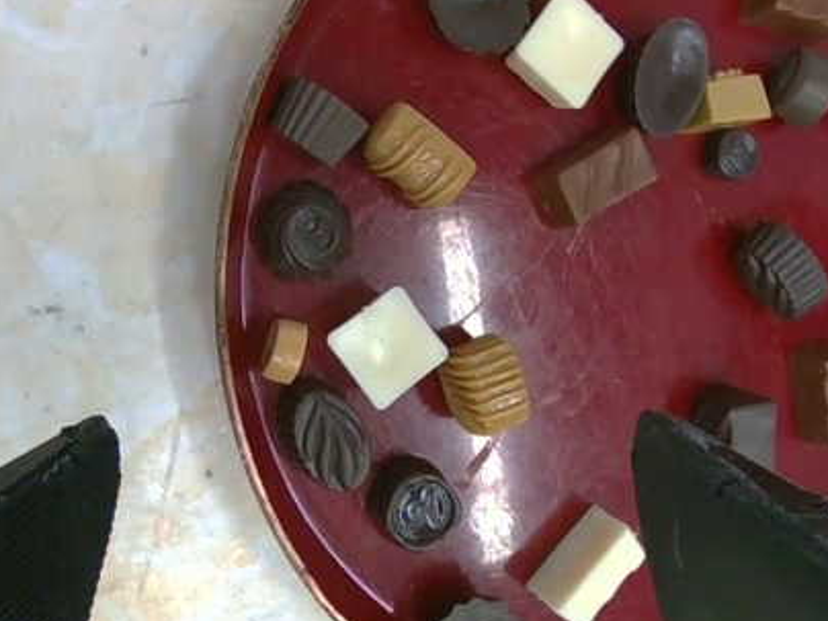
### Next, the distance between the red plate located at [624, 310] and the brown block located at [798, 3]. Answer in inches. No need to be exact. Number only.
5

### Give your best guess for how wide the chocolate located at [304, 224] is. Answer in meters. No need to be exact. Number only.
0.03

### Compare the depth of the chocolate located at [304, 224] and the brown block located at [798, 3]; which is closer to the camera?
chocolate

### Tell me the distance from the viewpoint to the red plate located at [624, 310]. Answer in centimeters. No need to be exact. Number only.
30

